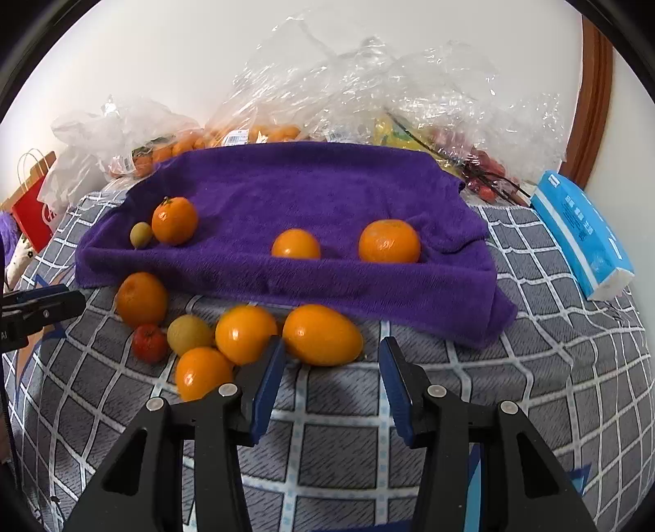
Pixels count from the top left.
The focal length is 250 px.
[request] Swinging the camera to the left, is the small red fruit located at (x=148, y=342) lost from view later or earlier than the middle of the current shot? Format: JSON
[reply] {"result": "later"}
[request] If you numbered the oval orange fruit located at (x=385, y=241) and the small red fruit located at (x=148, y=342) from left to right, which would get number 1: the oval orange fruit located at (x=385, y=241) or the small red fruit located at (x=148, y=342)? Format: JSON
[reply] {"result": "the small red fruit"}
